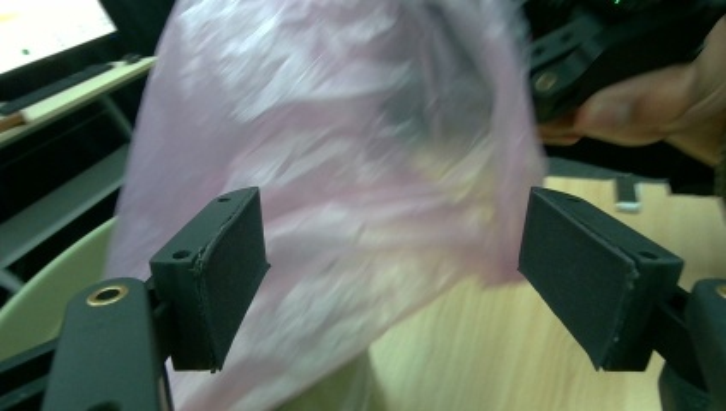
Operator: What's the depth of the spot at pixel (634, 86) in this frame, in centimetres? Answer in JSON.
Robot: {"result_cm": 14.3}
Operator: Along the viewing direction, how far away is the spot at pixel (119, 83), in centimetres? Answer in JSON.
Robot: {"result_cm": 145.5}
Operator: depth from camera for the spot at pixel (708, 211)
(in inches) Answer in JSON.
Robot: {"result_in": 15.3}
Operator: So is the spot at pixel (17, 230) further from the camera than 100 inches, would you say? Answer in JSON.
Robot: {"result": false}
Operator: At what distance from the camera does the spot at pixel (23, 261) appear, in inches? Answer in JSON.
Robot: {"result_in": 65.3}
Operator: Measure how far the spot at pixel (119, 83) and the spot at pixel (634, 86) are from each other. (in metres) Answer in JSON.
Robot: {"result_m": 1.748}
